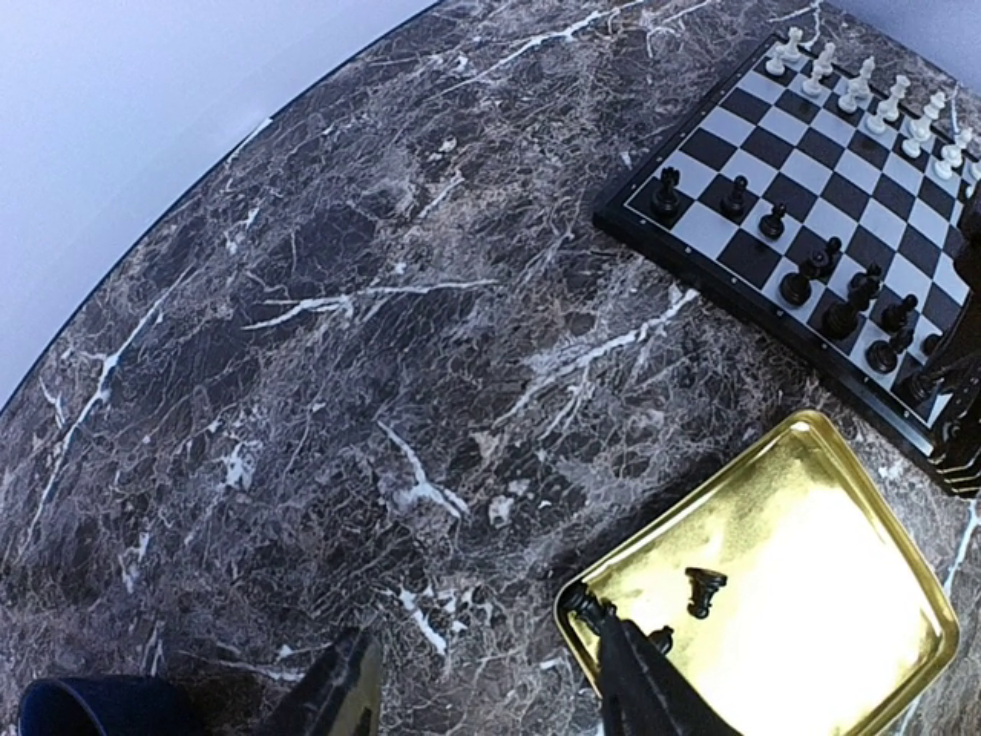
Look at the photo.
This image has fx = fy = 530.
Compare the gold tray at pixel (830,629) and the board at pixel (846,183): which is nearer the fingertips?

The gold tray

lateral offset of the small pawn at pixel (894,318) from the gripper fingers? A rough figure will do. Write numbers in words.

Twenty-four centimetres to the right

The dark blue mug on the left side of the tool? Reply YES or NO.

YES

Question for the scene: gripper goes 5 centimetres ahead in its facing direction — is the dark blue mug still beyond it? Reply YES or NO.

NO

What is the depth gap between the gripper fingertips and the small pawn at pixel (894,318), along the approach direction only? A rough figure will do. Write numbers in words.

Seventeen centimetres

